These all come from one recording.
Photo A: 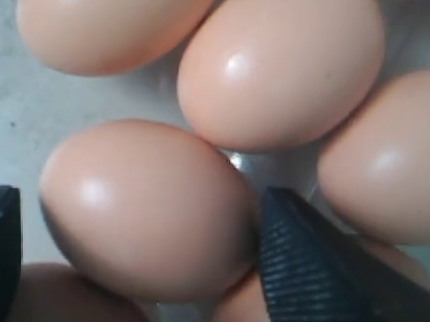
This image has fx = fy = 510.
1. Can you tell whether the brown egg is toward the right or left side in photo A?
Left.
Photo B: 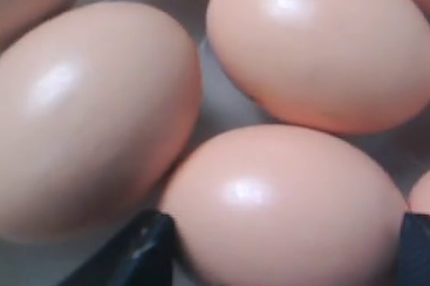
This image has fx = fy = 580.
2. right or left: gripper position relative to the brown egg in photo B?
Right.
